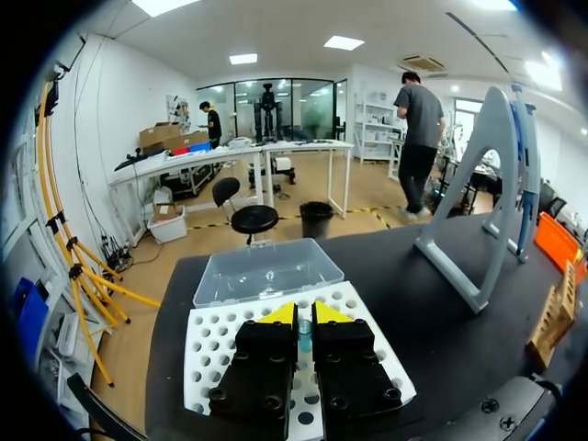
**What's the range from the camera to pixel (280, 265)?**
Roughly 9.5 in.

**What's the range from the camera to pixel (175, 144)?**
Roughly 82.6 in.

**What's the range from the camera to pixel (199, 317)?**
Roughly 4.6 in.

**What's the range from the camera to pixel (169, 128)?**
Roughly 85.9 in.

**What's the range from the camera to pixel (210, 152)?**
Roughly 53.3 in.

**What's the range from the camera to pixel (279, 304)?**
Roughly 5.2 in.

